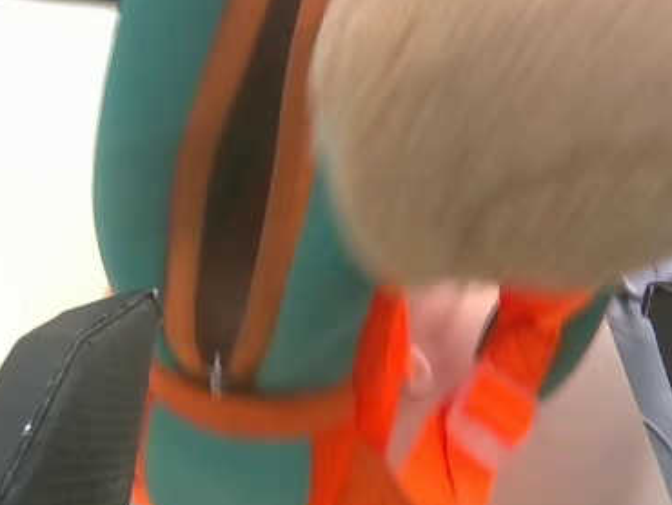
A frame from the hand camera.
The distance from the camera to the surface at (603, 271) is 94 millimetres.
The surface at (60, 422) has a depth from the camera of 67 millimetres.
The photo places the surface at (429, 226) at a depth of 93 millimetres.
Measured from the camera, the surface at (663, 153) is 84 millimetres away.
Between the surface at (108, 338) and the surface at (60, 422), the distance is 16 millimetres.
